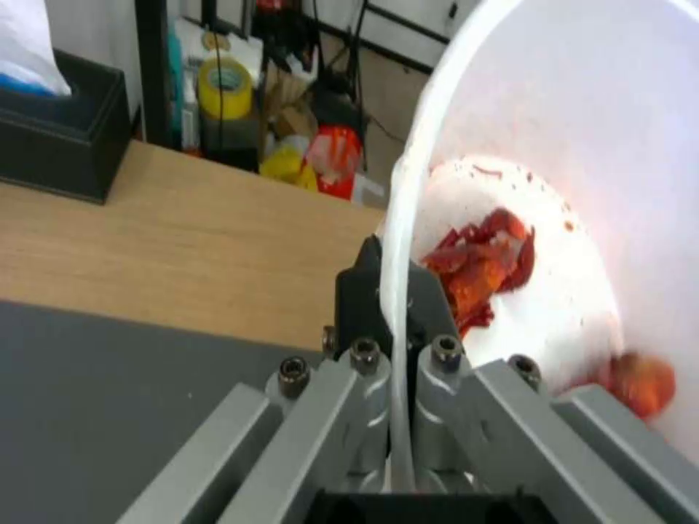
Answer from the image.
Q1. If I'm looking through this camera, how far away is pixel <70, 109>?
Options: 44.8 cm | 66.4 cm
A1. 44.8 cm

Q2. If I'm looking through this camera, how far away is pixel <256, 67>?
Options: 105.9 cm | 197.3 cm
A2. 105.9 cm

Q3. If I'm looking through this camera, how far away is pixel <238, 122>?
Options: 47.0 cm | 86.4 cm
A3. 86.4 cm

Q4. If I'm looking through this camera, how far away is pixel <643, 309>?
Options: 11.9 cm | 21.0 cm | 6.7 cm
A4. 21.0 cm

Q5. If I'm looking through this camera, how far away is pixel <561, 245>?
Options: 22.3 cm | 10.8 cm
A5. 22.3 cm

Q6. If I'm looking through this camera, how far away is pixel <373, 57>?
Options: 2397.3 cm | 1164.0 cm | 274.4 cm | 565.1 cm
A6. 274.4 cm

